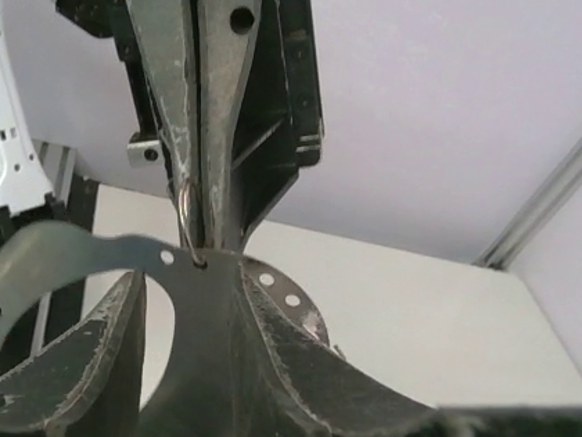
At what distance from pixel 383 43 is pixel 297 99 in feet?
2.052

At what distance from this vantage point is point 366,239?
1035 mm

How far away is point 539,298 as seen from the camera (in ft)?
3.316

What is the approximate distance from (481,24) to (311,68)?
0.670 metres

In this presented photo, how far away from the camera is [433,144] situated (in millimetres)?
932

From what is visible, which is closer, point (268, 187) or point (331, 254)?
point (268, 187)

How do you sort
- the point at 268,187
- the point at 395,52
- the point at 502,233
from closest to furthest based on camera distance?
the point at 268,187 < the point at 395,52 < the point at 502,233

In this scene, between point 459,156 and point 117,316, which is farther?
point 459,156

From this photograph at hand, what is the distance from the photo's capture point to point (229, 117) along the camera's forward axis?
18.0 cm

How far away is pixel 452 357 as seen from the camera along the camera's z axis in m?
0.830

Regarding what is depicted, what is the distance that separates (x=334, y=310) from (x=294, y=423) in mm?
745

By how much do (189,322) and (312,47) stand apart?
11.2cm

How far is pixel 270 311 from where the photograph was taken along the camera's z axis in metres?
0.114

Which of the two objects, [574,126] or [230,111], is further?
[574,126]

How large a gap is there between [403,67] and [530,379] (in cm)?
45.2

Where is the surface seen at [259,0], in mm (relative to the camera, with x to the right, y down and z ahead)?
(-10, -68, 188)

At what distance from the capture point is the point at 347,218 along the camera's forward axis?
0.998 metres

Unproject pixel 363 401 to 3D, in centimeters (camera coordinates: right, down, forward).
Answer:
(0.9, 2.3, 7.6)

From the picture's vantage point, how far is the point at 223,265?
161 millimetres

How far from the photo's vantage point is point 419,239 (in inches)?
41.54

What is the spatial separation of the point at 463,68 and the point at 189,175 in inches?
29.75

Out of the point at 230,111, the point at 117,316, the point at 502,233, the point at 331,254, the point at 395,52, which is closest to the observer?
the point at 117,316

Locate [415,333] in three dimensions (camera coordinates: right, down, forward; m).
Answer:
(0.161, 0.153, 0.834)
